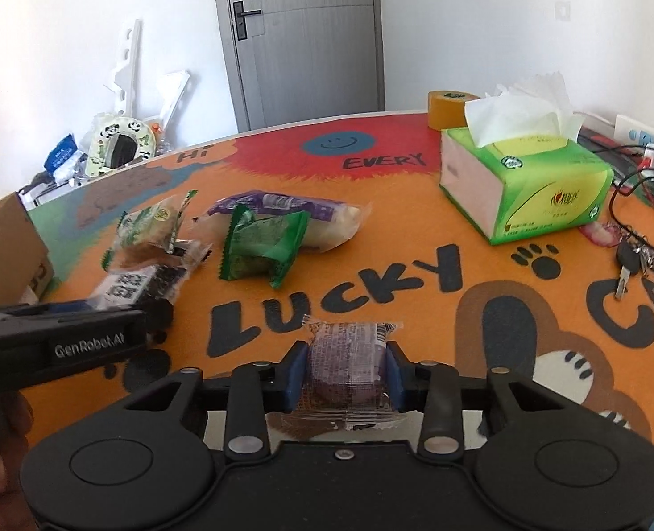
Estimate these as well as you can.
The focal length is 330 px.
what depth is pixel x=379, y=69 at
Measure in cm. Estimated at 168.8 cm.
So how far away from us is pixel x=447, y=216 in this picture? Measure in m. It's about 0.263 m away.
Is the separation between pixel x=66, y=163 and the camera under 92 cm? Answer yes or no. No.
